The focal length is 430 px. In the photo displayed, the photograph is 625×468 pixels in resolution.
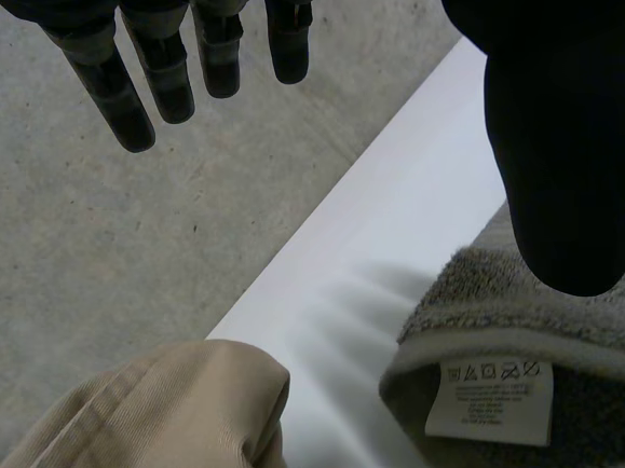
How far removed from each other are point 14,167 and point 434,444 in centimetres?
48.7

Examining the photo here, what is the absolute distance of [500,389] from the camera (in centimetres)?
15.0

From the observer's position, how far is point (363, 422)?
0.799ft

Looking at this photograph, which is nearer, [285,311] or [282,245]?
[285,311]

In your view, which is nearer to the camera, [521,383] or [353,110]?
[521,383]

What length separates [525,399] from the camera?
14.1 cm

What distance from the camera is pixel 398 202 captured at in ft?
1.34

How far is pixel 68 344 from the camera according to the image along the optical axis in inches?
18.85

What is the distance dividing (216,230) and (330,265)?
18.5 cm

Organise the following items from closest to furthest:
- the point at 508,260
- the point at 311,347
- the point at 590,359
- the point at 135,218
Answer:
the point at 590,359 → the point at 508,260 → the point at 311,347 → the point at 135,218

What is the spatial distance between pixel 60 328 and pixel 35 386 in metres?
0.07

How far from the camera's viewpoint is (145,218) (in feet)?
1.63

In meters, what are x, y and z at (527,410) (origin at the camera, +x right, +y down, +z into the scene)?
(0.071, 0.058, 0.139)

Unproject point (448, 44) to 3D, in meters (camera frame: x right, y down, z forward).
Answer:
(0.194, -0.270, 0.612)

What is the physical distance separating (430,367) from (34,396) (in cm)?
49.1

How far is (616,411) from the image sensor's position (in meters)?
0.12

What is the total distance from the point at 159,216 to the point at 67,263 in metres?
0.11

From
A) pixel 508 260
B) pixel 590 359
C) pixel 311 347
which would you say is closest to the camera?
pixel 590 359

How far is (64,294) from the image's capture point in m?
0.47

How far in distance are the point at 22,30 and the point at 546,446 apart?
1.819ft

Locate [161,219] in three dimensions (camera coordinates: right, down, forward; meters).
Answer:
(-0.181, -0.017, 0.502)

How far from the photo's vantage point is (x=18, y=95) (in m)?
0.44

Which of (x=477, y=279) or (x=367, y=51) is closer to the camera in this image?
(x=477, y=279)
